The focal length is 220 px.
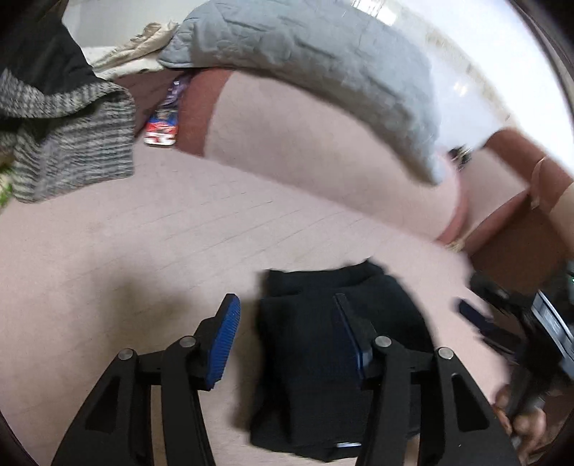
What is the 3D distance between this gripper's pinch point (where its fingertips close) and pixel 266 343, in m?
0.089

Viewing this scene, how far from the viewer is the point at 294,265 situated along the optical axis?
27.8 centimetres

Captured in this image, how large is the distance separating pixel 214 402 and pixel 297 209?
0.307 m

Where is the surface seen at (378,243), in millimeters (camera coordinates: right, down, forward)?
(175, 7, 389)

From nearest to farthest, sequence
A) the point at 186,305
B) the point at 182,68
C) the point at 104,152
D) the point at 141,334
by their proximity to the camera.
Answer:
the point at 141,334, the point at 186,305, the point at 104,152, the point at 182,68

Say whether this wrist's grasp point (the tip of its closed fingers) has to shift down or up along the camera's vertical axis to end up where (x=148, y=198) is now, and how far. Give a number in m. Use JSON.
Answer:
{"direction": "up", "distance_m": 0.092}

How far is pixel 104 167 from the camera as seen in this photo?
242 mm

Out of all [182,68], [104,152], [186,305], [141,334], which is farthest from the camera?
[182,68]

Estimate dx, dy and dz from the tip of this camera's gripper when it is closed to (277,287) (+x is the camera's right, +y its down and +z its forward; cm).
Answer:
(-0.8, 1.6, 10.2)

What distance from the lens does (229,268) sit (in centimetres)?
23.8

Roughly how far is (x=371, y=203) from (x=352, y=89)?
24.7cm

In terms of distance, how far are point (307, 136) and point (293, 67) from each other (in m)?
0.140

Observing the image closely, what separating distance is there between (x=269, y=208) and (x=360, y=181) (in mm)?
211

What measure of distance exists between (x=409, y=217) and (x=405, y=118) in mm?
240

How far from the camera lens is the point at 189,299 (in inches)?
7.67

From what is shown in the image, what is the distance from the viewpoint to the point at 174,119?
0.373 m

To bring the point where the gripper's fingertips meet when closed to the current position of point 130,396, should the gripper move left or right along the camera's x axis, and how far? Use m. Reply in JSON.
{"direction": "left", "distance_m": 0.047}

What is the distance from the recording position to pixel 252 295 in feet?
0.741

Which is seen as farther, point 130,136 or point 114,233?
point 130,136

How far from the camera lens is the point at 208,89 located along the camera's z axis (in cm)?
33.4

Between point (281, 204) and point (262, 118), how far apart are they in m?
0.168

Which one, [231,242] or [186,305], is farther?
[231,242]

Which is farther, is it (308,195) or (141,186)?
(308,195)

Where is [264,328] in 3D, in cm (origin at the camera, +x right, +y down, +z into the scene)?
(-1.9, 8.1, 19.2)

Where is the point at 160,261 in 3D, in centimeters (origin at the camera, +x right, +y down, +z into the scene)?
(-13.2, 2.3, 20.8)

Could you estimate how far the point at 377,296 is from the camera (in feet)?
0.755

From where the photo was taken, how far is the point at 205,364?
6.6cm
